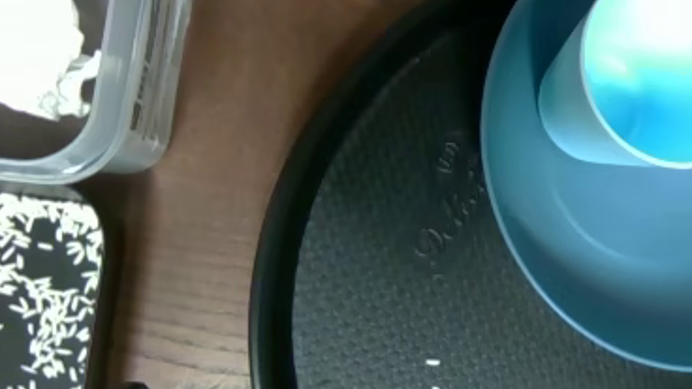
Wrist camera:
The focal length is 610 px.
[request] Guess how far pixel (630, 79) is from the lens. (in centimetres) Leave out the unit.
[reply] 26.3
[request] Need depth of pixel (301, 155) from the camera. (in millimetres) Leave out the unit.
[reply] 271
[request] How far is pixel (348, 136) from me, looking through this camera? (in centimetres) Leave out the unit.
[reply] 28.6
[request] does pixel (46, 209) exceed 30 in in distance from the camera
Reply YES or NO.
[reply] NO
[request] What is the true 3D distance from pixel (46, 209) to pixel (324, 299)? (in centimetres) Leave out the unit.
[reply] 12.2
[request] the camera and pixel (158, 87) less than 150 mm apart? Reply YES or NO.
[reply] NO
